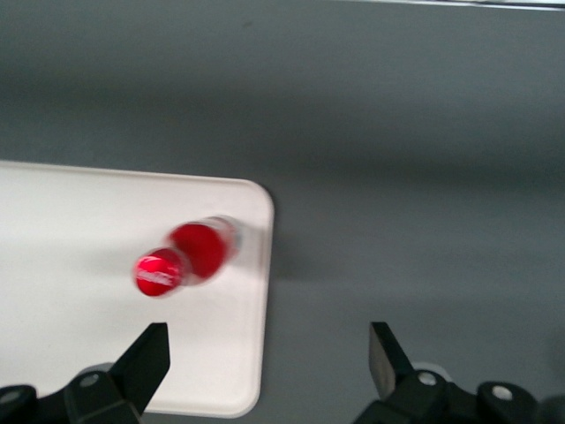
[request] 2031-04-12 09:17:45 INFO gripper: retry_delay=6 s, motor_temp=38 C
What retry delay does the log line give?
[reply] The retry delay is 6 s.
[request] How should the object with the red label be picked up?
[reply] Grip it gently around its middle
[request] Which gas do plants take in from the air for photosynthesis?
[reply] Carbon dioxide
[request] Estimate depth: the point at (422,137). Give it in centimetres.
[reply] 38.6 cm or so.
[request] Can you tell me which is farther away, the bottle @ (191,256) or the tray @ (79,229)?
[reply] The tray sits farther back.
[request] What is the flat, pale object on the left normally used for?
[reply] Holding or carrying things
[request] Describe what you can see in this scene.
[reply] A small bottle with a red cap and red label is on a pale tray with rounded corners. The tray is on a plain grey surface, and two black gripper fingers show at the bottom of the photo. The bottle looks a little blurry.
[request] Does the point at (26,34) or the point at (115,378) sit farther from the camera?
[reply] The point at (26,34) is further away.
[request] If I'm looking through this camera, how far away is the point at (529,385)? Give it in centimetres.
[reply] 40.2 cm or so.
